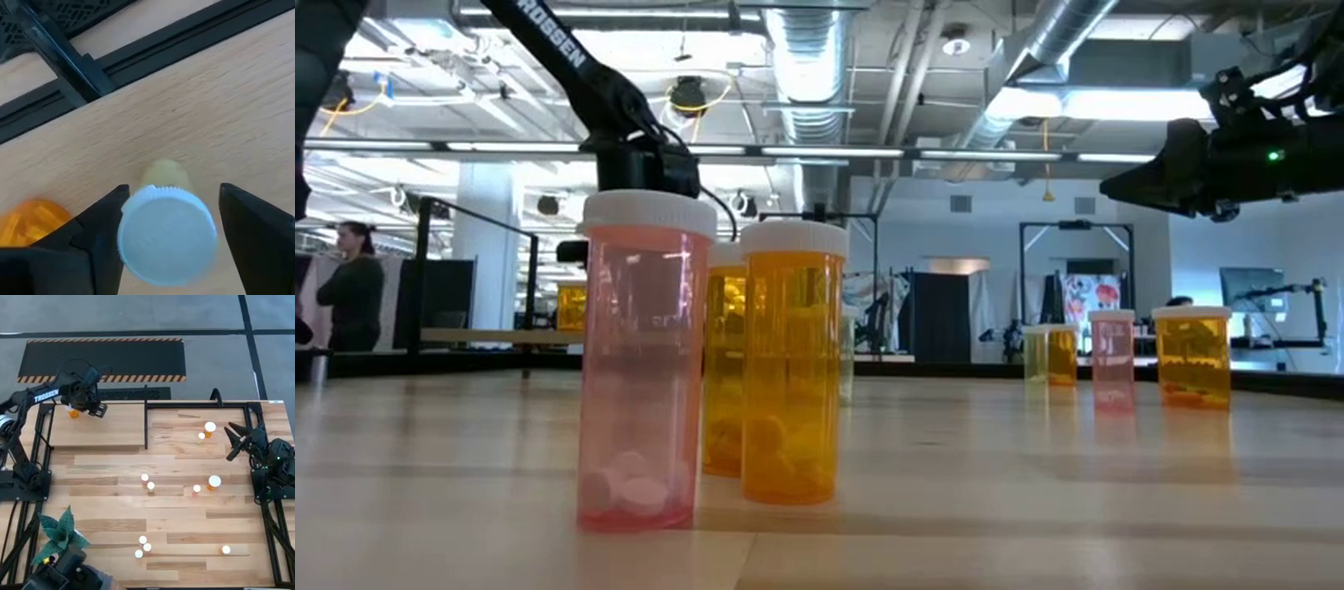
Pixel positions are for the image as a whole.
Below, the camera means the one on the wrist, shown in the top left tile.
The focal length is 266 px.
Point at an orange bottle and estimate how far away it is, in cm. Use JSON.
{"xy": [16, 225], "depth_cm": 12.9}
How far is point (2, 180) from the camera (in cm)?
13.4
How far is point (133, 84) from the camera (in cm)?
12.4
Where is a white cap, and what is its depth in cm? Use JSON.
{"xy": [167, 237], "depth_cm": 6.8}
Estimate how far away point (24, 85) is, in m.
0.17
